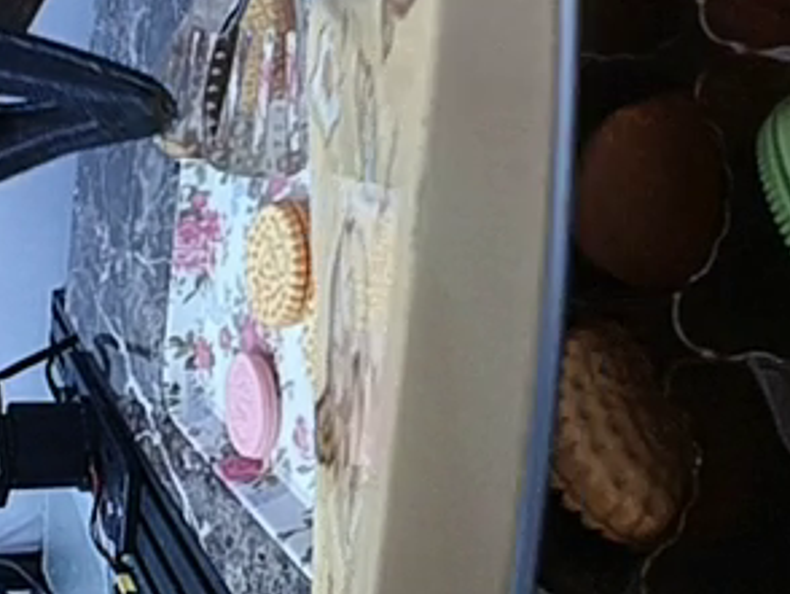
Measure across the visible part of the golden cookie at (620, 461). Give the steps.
Actual size: about 3.2 cm
Opposite edges: (611, 538), (635, 343)
Size in the image = sqrt((635 - 611)^2 + (538 - 343)^2) = 196 px
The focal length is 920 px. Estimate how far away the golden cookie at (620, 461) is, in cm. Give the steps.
Distance from the camera = focal length * actual size / size in the image = 920 * 3.2 / 196 = 15.0 cm
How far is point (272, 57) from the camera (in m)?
0.371
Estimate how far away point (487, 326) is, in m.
0.070
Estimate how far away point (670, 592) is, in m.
0.129
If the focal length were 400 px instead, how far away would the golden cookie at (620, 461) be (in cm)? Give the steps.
Distance from the camera = focal length * actual size / size in the image = 400 * 3.2 / 196 = 6.5 cm
